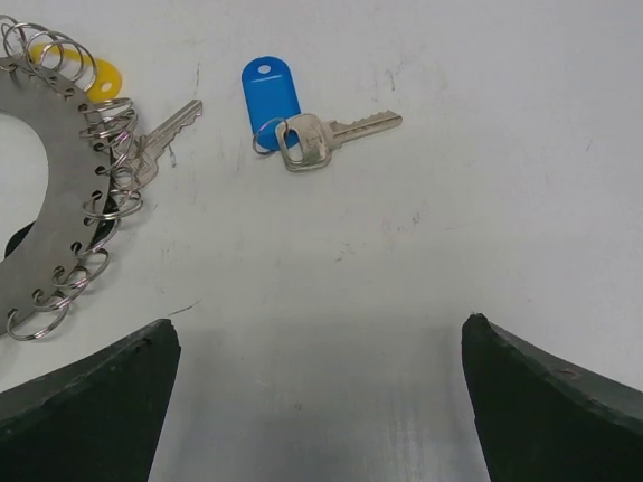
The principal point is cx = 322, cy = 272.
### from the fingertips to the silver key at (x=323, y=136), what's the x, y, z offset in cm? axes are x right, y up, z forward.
(0.4, 7.3, 5.2)

